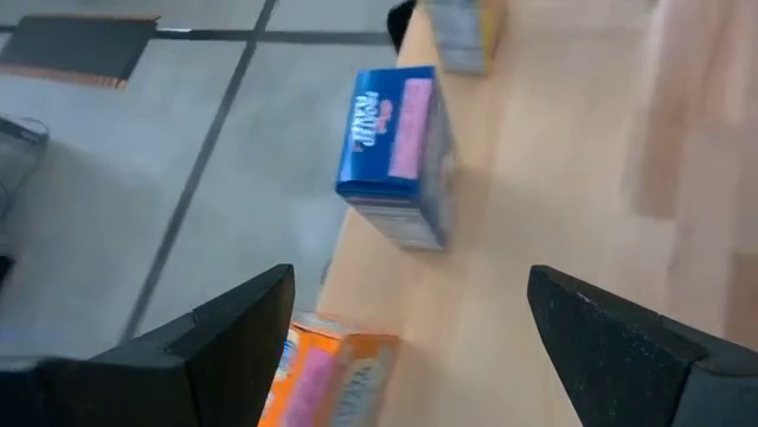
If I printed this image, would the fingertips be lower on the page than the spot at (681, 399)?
no

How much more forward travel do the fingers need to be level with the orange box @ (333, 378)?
3.5 centimetres

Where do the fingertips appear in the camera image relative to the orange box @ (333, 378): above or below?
above

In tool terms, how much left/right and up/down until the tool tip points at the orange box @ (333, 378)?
3.1 centimetres to the left and 6.7 centimetres down

